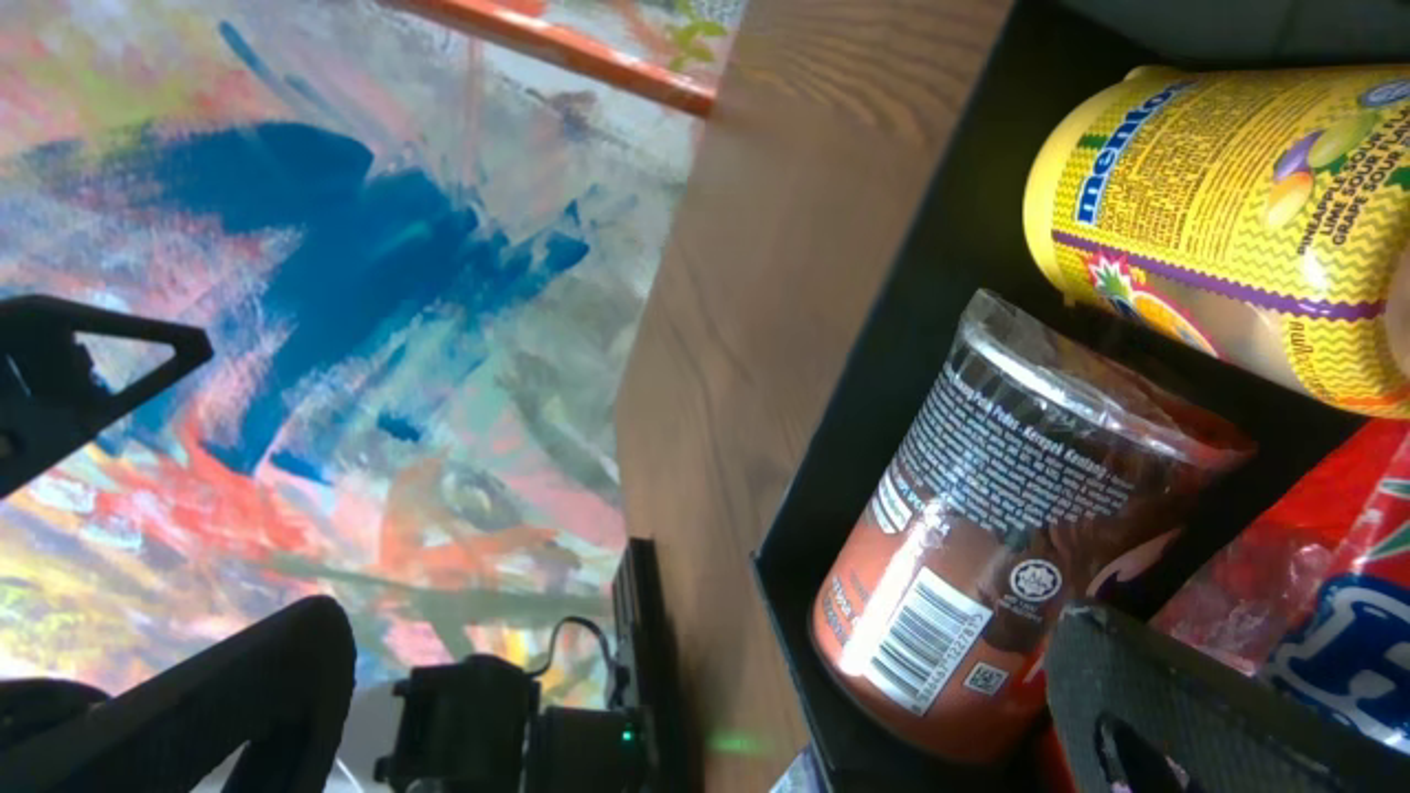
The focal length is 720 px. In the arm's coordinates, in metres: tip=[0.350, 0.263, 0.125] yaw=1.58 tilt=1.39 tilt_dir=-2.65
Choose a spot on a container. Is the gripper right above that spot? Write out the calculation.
Container: pixel (1054, 463)
Spot straight below the gripper: (1391, 736)
Error right in the image ≈ -0.005 m
Error up in the image ≈ 0.050 m
Image right, in the arm's axes = (cos(yaw), sin(yaw)) = (cos(1.58), sin(1.58)) = (-0.009, 1.000)
Image up, in the arm's axes = (-sin(yaw), cos(yaw)) = (-1.000, -0.009)
Move = error right × image right + error up × image up = -0.005 × (-0.009, 1.000) + 0.050 × (-1.000, -0.009) = (-0.050, -0.005) m
Target = tip + move = (0.350, 0.263) + (-0.050, -0.005) = (0.300, 0.258) m
Distance to move = √((-0.050)² + (-0.005)²) = 0.050 m
Lined up (within 0.02 m)? 0.050 ≥ 0.02, so no
